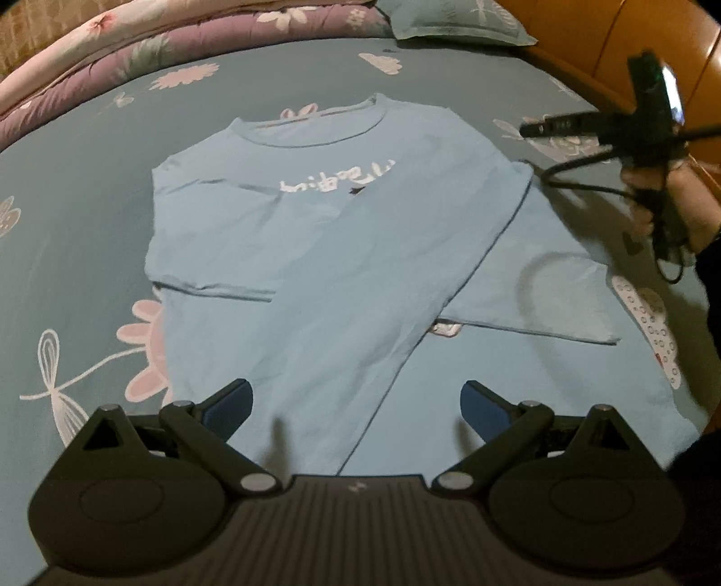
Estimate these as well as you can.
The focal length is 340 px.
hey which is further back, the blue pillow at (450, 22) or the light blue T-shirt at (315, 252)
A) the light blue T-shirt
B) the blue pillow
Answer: B) the blue pillow
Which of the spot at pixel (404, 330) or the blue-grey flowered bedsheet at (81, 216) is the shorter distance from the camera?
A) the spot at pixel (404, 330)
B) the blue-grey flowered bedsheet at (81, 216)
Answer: A) the spot at pixel (404, 330)
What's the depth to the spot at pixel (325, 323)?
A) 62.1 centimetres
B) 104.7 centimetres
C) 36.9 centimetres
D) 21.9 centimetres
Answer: D) 21.9 centimetres
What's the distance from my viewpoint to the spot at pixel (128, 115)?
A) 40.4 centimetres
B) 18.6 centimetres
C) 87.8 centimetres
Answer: A) 40.4 centimetres
